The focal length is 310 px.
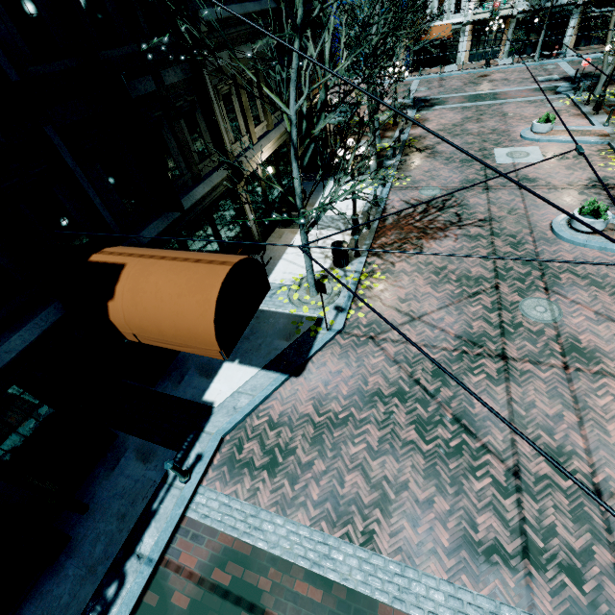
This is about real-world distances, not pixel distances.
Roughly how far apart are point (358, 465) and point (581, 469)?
14.1 feet

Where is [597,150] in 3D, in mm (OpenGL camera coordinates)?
(14162, 7680, -15031)

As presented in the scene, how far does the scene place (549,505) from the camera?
569 cm

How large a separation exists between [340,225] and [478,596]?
1207 cm

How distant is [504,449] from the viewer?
6.47 m

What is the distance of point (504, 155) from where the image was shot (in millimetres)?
16250

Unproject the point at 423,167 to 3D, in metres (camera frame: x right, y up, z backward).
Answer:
(6.32, 7.63, -16.78)

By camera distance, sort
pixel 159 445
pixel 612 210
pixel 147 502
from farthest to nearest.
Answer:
pixel 612 210
pixel 159 445
pixel 147 502

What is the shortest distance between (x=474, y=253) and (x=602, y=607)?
9.26 meters

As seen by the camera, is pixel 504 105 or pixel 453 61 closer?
pixel 504 105

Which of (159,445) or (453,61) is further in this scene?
(453,61)

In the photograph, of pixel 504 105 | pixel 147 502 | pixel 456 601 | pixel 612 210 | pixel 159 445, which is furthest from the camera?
pixel 504 105

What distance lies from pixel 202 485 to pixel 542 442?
740 centimetres

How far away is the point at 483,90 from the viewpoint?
25281 mm

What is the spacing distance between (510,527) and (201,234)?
421 inches

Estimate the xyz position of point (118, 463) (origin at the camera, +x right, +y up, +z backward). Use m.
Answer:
(-4.58, -3.79, -7.46)

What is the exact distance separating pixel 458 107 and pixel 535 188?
14.1 m

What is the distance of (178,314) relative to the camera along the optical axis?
5.10 metres

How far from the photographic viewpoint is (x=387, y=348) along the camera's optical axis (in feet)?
28.7

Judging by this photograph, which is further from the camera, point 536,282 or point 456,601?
point 536,282

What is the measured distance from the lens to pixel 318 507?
6.26m

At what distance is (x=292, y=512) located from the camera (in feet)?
20.6

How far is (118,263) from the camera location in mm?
5840
